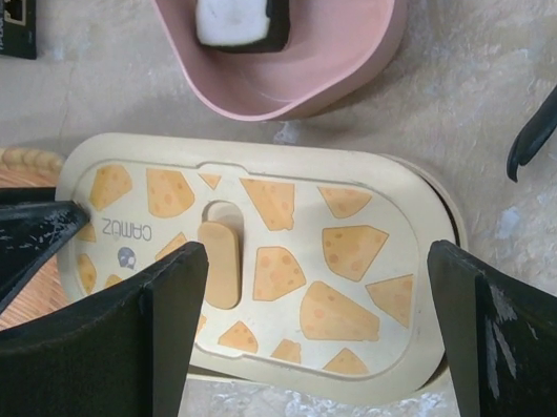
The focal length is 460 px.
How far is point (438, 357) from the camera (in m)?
0.172
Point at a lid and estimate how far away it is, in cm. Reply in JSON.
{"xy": [316, 224], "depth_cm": 18.1}
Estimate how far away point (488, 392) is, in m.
0.100
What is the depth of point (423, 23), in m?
0.210
